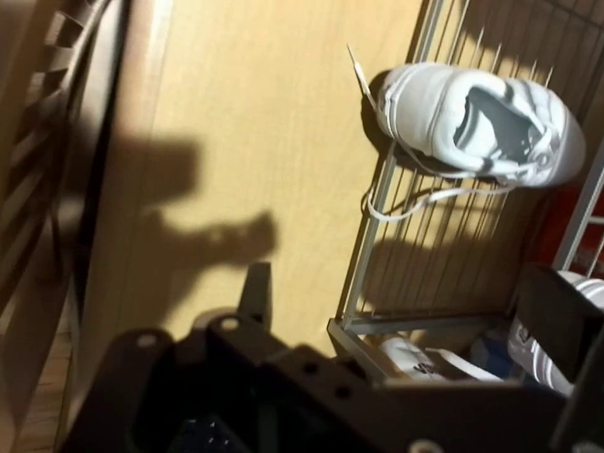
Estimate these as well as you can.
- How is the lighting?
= Strong, warm light falls on the scene and casts dark, hard shadows.
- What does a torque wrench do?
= It tightens a bolt or nut to a chosen amount of turning force.
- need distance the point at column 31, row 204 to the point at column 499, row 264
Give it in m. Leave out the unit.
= 0.580
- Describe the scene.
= A white lace-up shoe lies on a metal wire rack beside a pale wooden panel, with more footwear below it. The dark gripper fills the bottom of the view, and shadows fall across the wood. A brown slatted object stands at the left edge.
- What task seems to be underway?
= Possibly handling or putting away shoes
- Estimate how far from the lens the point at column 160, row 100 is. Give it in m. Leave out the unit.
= 0.367
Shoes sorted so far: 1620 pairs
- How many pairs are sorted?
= 1620 pairs
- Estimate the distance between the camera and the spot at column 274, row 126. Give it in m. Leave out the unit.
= 0.419
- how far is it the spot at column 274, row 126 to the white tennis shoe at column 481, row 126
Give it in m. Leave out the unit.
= 0.188
